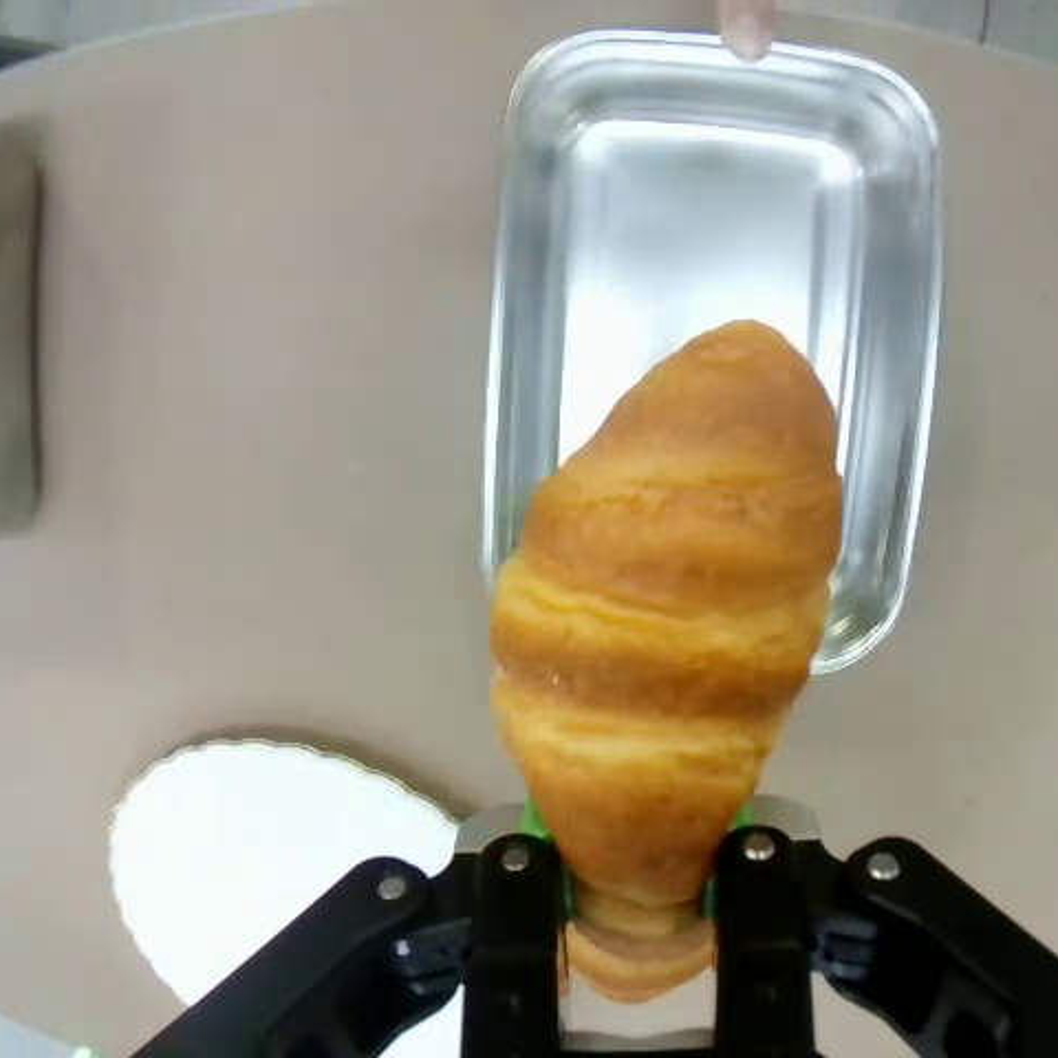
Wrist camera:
Q1. Can you tell how far the shiny rectangular steel tray is from the camera? Reply in plain English.
A1. Maybe 0.240 metres.

Q2. What's the grasp width for the golden-brown ridged croissant? Reply in plain English.
A2. Probably around 0.047 metres.

Q3. I want to know how far the golden-brown ridged croissant @ (666, 598) is from the shiny rectangular steel tray @ (887, 331). Reply in plain English.
A3. I'd say 0.175 metres.

Q4. Along whichever side is longest, how long is the golden-brown ridged croissant? Reply in plain English.
A4. About 0.087 metres.

